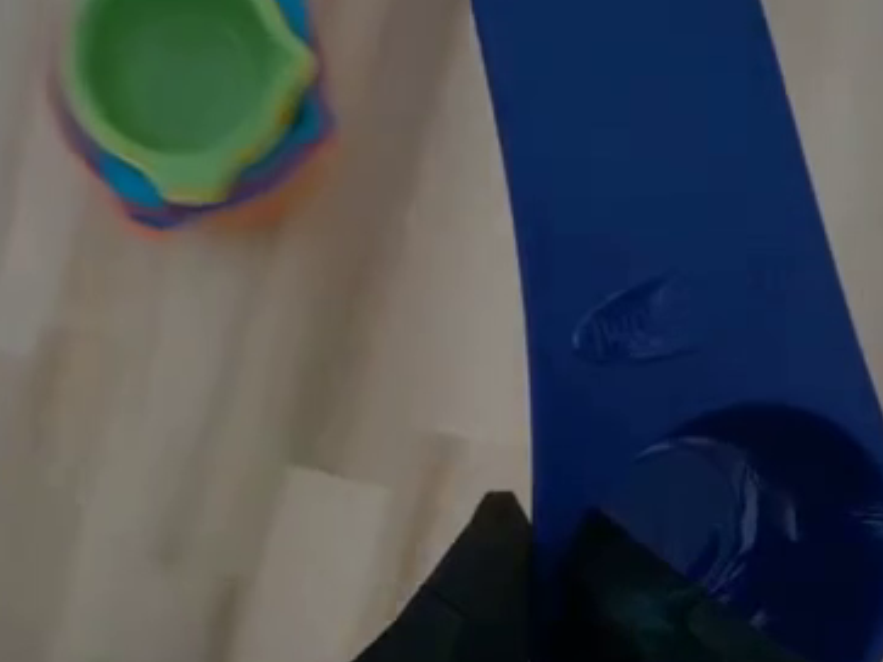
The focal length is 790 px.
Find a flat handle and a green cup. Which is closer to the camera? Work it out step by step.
Flat handle: pixel (633, 203), depth ≈ 10.8 cm
Green cup: pixel (188, 69), depth ≈ 23.7 cm
Comparison: 10.8 < 23.7
Closer: flat handle
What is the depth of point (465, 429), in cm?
32.1
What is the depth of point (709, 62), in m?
0.112
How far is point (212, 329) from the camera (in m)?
0.300
